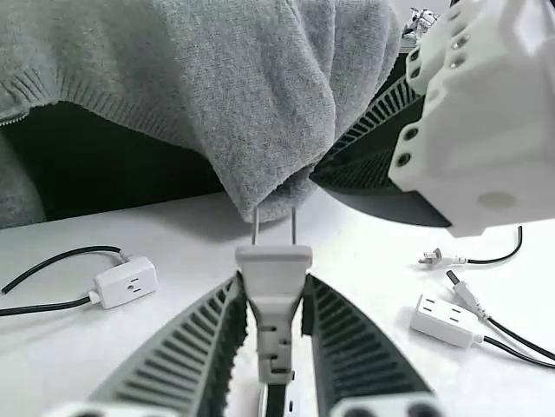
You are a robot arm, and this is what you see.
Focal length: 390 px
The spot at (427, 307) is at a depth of 33 centimeters.
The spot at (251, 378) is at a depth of 29 centimeters.
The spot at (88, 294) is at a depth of 33 centimeters.
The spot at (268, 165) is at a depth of 40 centimeters.
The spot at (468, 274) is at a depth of 40 centimeters.
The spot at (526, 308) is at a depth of 36 centimeters.
